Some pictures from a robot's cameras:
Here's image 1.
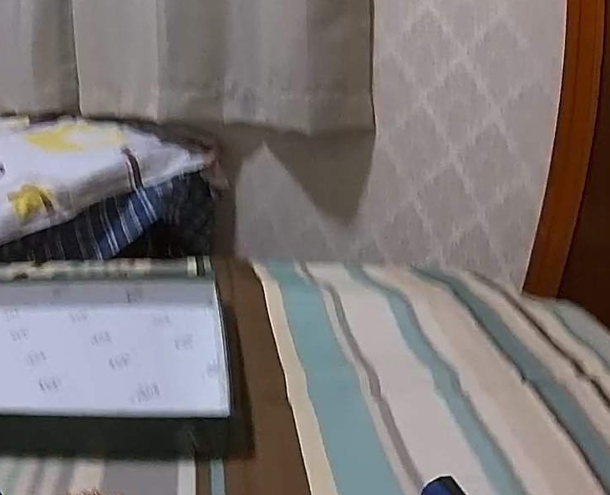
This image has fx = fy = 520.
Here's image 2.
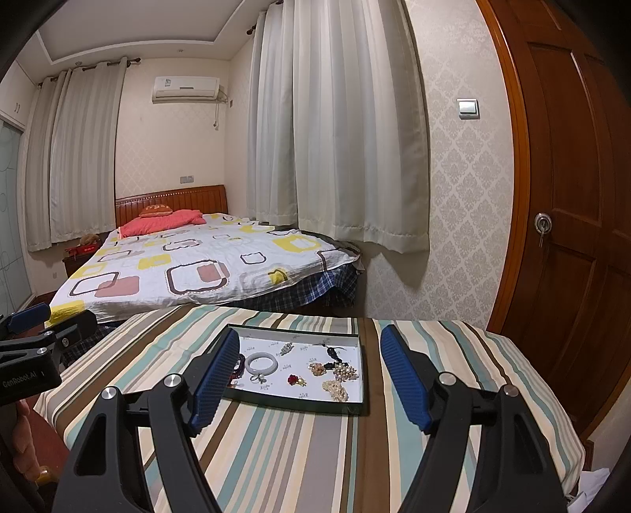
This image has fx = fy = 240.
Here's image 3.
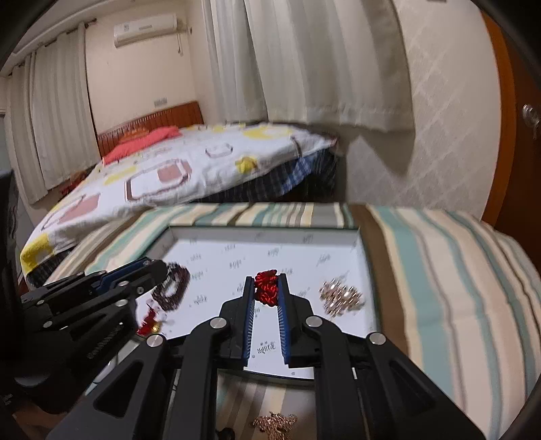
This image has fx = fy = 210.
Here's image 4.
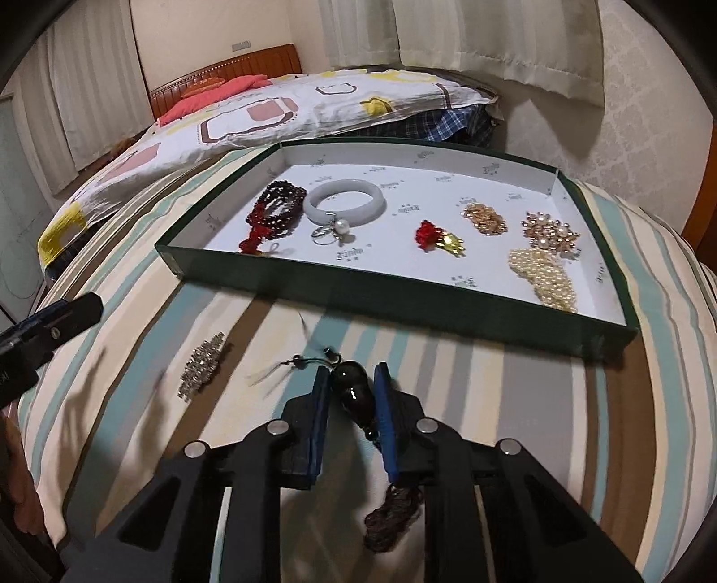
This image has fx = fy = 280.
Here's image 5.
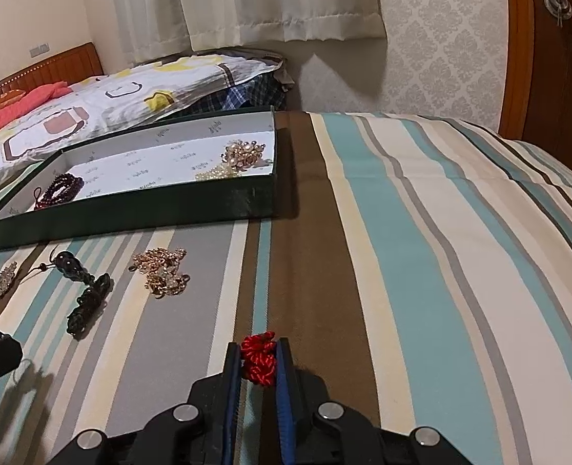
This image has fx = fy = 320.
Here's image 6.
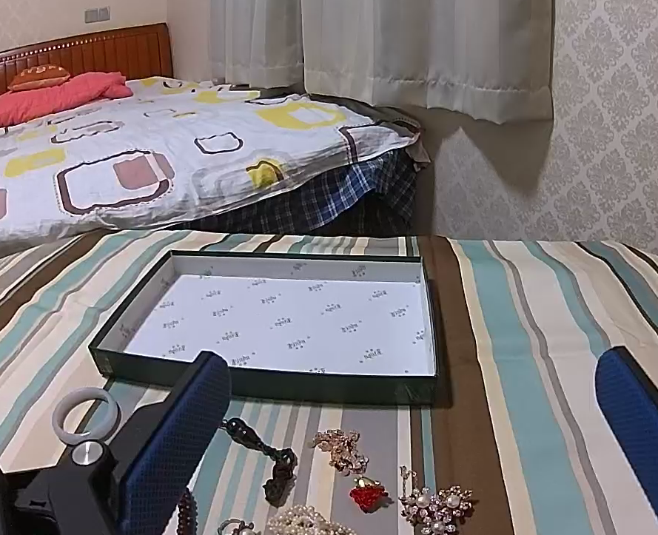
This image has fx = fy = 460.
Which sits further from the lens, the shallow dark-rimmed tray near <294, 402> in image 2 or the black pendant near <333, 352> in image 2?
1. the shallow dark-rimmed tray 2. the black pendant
2.

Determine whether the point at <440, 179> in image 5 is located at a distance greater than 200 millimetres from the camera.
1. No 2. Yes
2.

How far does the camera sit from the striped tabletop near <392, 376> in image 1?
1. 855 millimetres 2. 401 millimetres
2.

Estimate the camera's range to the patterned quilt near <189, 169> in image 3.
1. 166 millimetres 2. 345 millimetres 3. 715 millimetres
3.

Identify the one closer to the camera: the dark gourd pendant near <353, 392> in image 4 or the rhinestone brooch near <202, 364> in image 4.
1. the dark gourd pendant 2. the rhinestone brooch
1.

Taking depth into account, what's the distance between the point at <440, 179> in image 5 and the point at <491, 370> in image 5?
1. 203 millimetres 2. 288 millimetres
1.

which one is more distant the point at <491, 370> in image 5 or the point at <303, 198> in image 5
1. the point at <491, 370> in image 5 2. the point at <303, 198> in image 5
2.

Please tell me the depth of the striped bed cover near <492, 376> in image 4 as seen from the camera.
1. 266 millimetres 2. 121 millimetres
2.

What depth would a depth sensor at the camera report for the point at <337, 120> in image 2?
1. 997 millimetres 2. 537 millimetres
1.

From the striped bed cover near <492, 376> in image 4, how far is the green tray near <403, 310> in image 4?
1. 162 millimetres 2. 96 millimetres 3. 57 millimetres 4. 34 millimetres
3.

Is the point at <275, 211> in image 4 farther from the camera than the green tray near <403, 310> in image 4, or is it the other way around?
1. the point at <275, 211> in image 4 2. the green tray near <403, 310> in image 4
1.

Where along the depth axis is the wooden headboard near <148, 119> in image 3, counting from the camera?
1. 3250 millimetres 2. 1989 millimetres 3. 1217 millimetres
2.

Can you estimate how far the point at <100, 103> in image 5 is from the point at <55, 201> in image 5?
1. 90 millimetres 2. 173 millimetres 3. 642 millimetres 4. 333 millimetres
3.

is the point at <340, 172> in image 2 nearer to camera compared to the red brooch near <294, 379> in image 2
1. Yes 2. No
2.

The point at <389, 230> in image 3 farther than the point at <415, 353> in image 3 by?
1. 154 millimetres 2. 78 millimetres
1.

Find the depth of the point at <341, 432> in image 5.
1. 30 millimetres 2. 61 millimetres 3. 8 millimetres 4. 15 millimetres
2.

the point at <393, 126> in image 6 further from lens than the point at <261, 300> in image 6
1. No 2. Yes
2.

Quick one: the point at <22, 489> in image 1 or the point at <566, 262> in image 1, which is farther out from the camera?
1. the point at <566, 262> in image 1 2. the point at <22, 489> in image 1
1.

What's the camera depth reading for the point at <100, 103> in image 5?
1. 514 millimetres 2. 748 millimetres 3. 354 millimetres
2.

